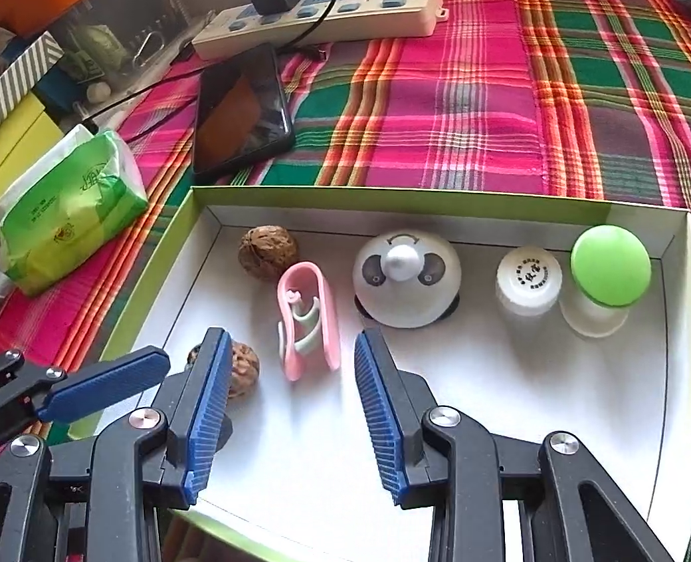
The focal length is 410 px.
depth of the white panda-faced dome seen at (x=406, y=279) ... 6.3 inches
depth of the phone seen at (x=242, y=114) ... 10.7 inches
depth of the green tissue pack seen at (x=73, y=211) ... 9.1 inches
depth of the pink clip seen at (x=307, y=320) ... 6.6 inches
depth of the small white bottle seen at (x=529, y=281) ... 5.7 inches
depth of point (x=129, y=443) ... 2.7 inches
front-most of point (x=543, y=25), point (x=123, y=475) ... Point (x=123, y=475)
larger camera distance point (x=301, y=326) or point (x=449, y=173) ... Point (x=449, y=173)
